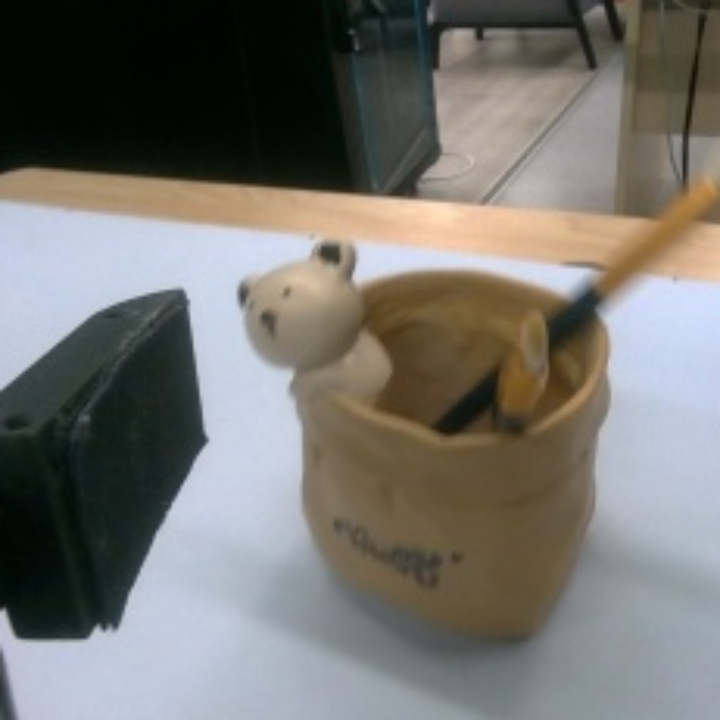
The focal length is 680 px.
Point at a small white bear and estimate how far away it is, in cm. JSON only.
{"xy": [303, 307], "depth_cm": 14.8}
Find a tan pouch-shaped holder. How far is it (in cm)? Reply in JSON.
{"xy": [447, 515], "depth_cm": 15.4}
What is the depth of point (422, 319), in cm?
20.1
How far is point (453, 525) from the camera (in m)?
0.155
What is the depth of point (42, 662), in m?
0.193
